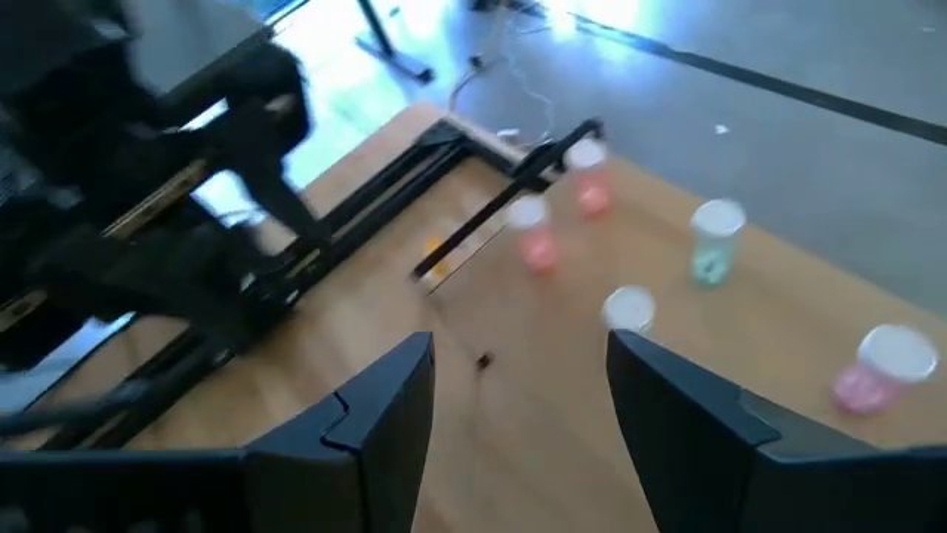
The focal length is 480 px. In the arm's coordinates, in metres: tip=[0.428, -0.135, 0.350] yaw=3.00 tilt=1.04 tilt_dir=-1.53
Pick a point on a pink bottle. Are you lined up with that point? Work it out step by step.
Pink bottle: pixel (898, 357)
Spot straight below the gripper: (613, 516)
Offset right in the picture ~ 0.141 m
Offset up in the picture ~ 0.048 m
Picture right, in the arm's axes = (cos(yaw), sin(yaw)) = (cos(3.00), sin(3.00)) = (-0.990, 0.141)
Picture up, in the arm's axes = (-sin(yaw), cos(yaw)) = (-0.141, -0.990)
Move = offset right * picture right + offset up * picture up = 0.141 * (-0.990, 0.141) + 0.048 * (-0.141, -0.990) = (-0.146, -0.028) m
Goal = tip + move = (0.428, -0.135) + (-0.146, -0.028) = (0.282, -0.163) m
Distance to move = sqrt((-0.146)**2 + (-0.028)**2) = 0.149 m
Lined up (within 0.02 m)? 0.149 >= 0.02, so no
